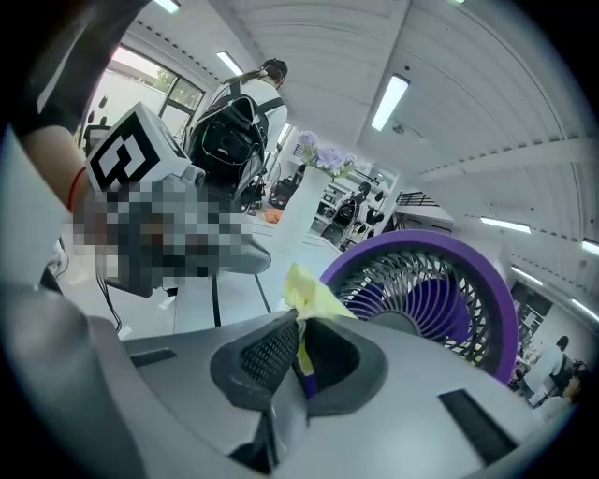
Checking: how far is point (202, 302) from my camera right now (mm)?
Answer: 152 millimeters
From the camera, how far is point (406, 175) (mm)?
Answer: 2945 millimeters
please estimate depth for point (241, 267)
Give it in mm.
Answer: 130 millimeters
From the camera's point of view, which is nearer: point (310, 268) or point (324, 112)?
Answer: point (310, 268)
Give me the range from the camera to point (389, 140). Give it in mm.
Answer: 2345 millimeters
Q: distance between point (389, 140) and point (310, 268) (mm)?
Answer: 3490 millimeters
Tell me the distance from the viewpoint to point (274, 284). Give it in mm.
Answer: 254 millimeters
